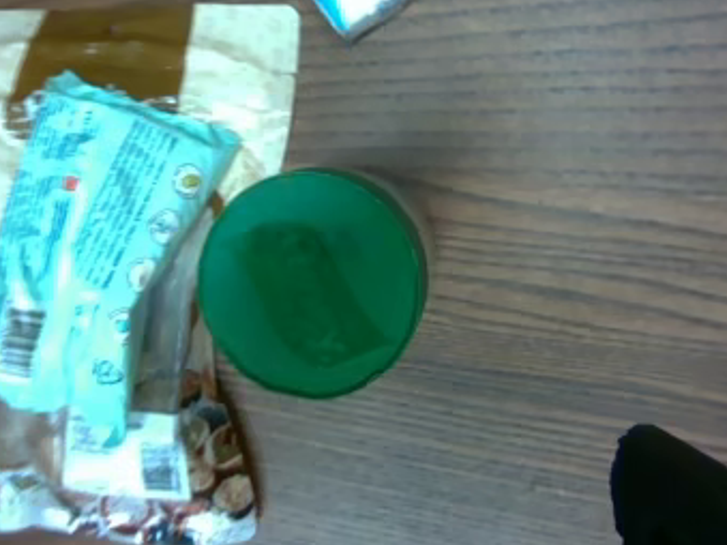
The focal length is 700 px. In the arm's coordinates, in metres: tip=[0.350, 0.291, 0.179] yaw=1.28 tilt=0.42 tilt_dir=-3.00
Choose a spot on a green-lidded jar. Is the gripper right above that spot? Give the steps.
Green-lidded jar: at (312, 292)
Where the gripper would land: (378, 312)
Gap right in the picture: about -0.019 m
Gap up in the picture: about 0.005 m
Picture right, in the arm's axes = (cos(yaw), sin(yaw)) = (cos(1.28), sin(1.28)) = (0.287, 0.958)
Picture up, in the arm's axes = (-sin(yaw), cos(yaw)) = (-0.958, 0.287)
Move = gap right * picture right + gap up * picture up = -0.019 * (0.287, 0.958) + 0.005 * (-0.958, 0.287) = (-0.010, -0.017) m
New position = tip + move = (0.350, 0.291) + (-0.010, -0.017) = (0.340, 0.274) m
Length of the move = sqrt((-0.010)^2 + (-0.017)^2) = 0.01972 m
Lined up (within 0.02 m)? 0.01972 < 0.02, so yes
